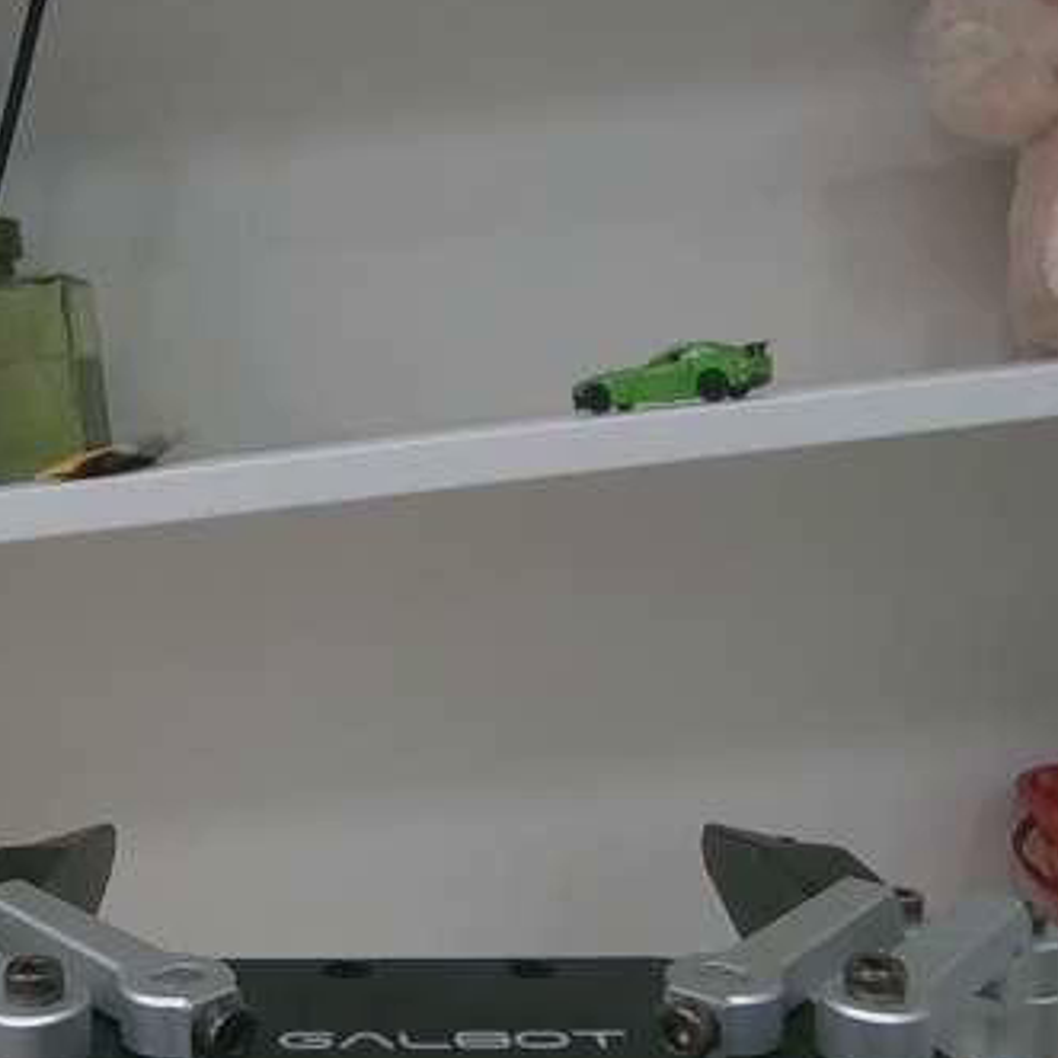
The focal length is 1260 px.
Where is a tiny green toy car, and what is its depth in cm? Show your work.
Pixel: (672, 375)
Edge pixels: (574, 388), (771, 363)
Size in pixels = sqrt((771 - 574)**2 + (388 - 363)**2) = 199 px
Physical size ~ 8.0 cm
Distance = focal length * physical size / size in pixels = 1260 * 8.0 / 199 = 50.7 cm
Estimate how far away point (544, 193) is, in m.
0.67
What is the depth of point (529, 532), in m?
0.69
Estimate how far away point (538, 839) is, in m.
0.71
